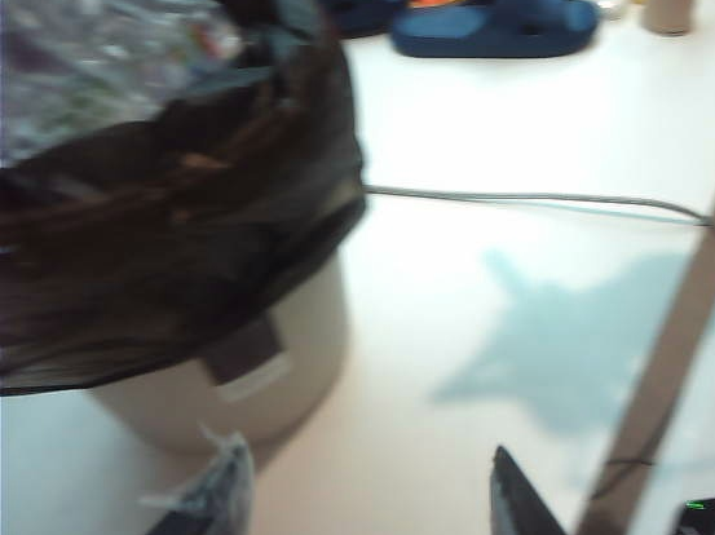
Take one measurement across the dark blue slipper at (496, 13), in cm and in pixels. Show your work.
Real size: about 25.5 cm
Edge pixels: (404, 13), (596, 13)
Size in pixels = 596 - 404 = 192 px
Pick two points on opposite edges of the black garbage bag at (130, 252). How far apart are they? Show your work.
Real size: about 22.5 cm
Edge pixels: (10, 393), (326, 24)
Size in pixels = sqrt((326 - 10)^2 + (393 - 24)^2) = 486 px
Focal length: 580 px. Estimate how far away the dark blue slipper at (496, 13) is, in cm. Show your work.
Distance = focal length * real size / size in pixels = 580 * 25.5 / 192 = 77.0 cm
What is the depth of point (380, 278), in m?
0.517
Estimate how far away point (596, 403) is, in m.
0.427
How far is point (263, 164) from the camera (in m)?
0.240
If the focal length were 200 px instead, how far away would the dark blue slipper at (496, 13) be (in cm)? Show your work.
Distance = focal length * real size / size in pixels = 200 * 25.5 / 192 = 26.6 cm
